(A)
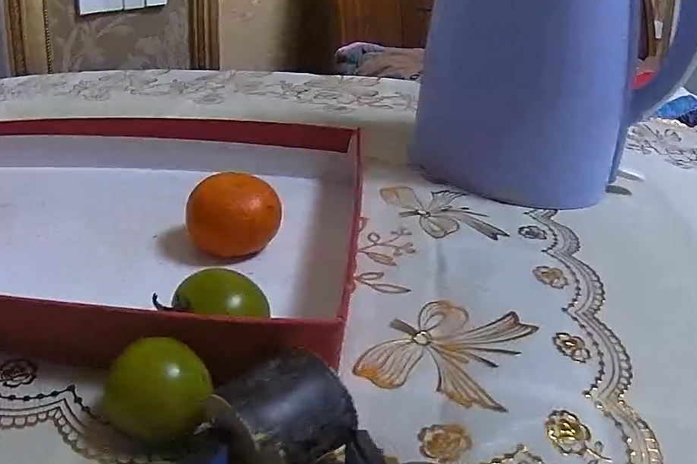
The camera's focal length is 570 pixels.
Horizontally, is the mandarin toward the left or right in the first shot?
left
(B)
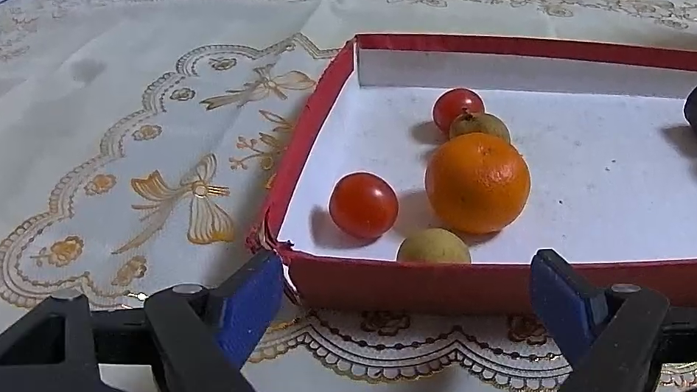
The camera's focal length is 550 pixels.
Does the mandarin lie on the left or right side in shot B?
right
